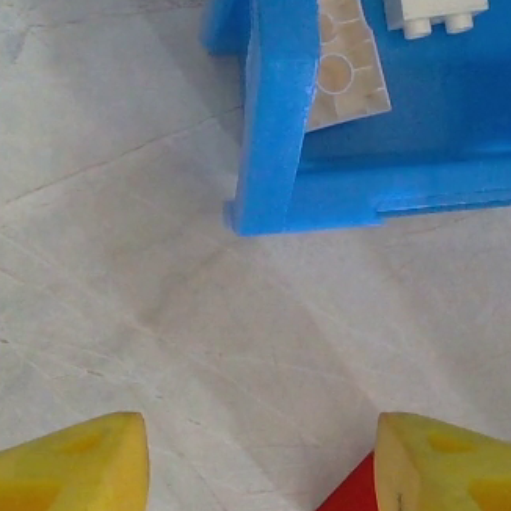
wrist view, how much up or down to line the jaws with the bright blue plastic three-compartment tray at [273, 71] in millimetres? A rough figure will do. Moving 47 millimetres up aligns it.
After going 20 millimetres forward, am I still short of the bright blue plastic three-compartment tray at [273, 71]? yep
